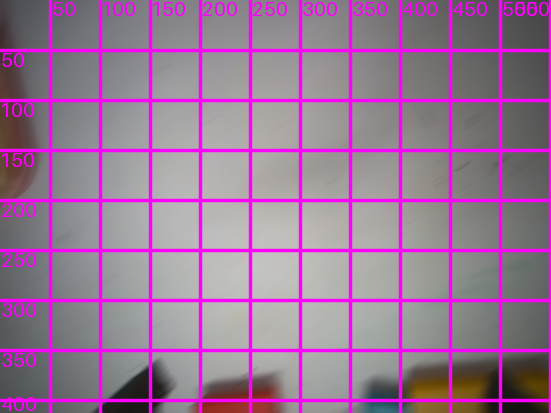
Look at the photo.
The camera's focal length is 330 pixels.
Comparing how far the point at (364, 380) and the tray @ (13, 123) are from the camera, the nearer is the point at (364, 380).
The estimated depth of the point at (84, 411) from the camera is 0.292m.
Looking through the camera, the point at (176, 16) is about 0.320m away.
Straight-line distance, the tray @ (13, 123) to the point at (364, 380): 0.381m.
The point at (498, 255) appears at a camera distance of 0.214m.
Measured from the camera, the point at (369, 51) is 0.261m away.
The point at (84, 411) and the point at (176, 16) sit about 0.330m from each other.
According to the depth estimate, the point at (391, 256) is 0.235m from the camera.
